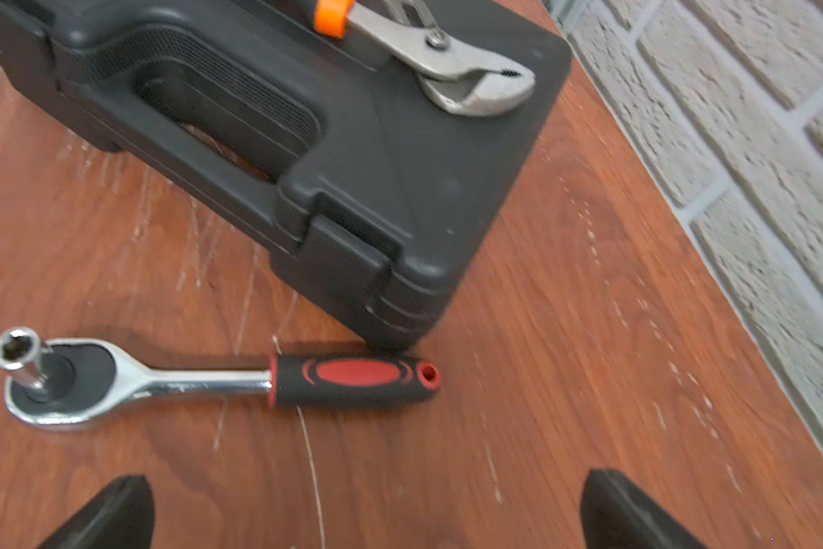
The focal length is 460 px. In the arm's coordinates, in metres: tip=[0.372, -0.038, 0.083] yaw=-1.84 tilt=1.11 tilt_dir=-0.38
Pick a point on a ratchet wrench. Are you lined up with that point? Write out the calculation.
Ratchet wrench: pixel (70, 378)
Spot straight below the gripper: (326, 541)
Gap right in the image: about -0.087 m
Gap up in the image: about 0.037 m
Image right, in the arm's axes = (cos(yaw), sin(yaw)) = (cos(-1.84), sin(-1.84)) = (-0.266, -0.964)
Image up, in the arm's axes = (-sin(yaw), cos(yaw)) = (0.964, -0.266)
Move = gap right * image right + gap up * image up = -0.087 * (-0.266, -0.964) + 0.037 * (0.964, -0.266) = (0.059, 0.074) m
Target = tip + move = (0.372, -0.038) + (0.059, 0.074) = (0.431, 0.036) m
Distance to move = sqrt(0.059^2 + 0.074^2) = 0.095 m
Lined up (within 0.02 m)? 0.095 >= 0.02, so no
